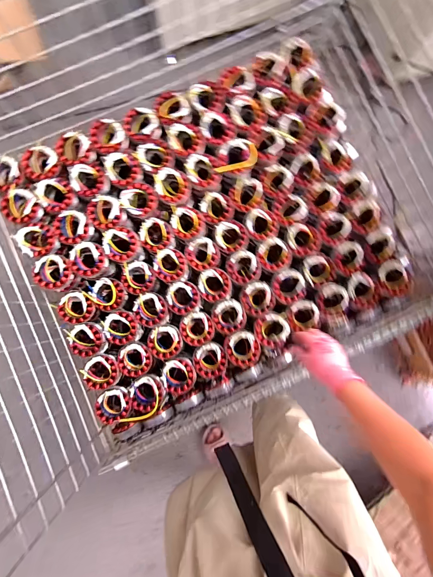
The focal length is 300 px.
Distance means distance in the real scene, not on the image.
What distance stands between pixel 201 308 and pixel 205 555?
503mm

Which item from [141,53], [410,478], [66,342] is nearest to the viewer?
[410,478]

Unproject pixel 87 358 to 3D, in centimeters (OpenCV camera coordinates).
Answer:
(-32.6, 17.7, 75.2)

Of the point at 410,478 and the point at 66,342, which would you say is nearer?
the point at 410,478

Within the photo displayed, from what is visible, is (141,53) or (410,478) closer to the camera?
(410,478)

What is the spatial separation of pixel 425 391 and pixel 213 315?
975 mm

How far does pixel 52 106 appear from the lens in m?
0.66

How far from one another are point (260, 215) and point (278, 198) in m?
0.07

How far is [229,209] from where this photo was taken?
31.36 inches

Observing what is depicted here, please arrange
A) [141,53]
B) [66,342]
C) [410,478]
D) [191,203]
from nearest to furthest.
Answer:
[410,478] → [141,53] → [66,342] → [191,203]

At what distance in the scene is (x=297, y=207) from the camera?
0.80 meters

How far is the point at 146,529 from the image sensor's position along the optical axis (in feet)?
3.76

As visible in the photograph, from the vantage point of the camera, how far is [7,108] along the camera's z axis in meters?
0.61

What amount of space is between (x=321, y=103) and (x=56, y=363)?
92.0 cm

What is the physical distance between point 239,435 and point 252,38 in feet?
4.13

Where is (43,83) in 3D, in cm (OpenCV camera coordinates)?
(-35.9, -42.6, 61.5)

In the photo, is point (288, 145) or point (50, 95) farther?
point (288, 145)

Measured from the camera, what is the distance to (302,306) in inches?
30.03

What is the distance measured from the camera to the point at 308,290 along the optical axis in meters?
0.78

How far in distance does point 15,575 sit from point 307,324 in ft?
2.29

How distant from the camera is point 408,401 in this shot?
3.782 ft

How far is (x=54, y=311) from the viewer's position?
0.75m

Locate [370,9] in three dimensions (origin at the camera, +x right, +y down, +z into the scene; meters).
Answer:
(0.330, -0.595, 0.632)
